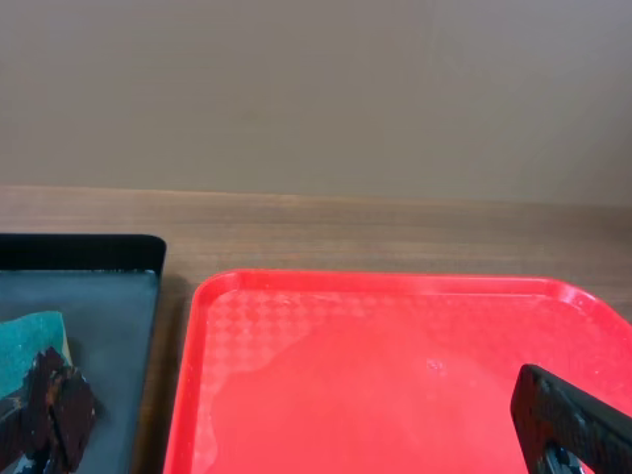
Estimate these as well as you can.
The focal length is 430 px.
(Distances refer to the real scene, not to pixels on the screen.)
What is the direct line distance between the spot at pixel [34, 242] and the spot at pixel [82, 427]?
35.1 centimetres.

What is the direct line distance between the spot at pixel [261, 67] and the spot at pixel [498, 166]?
39.2 centimetres.

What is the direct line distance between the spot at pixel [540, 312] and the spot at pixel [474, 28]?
37.2 centimetres.

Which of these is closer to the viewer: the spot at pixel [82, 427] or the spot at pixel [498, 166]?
The spot at pixel [82, 427].

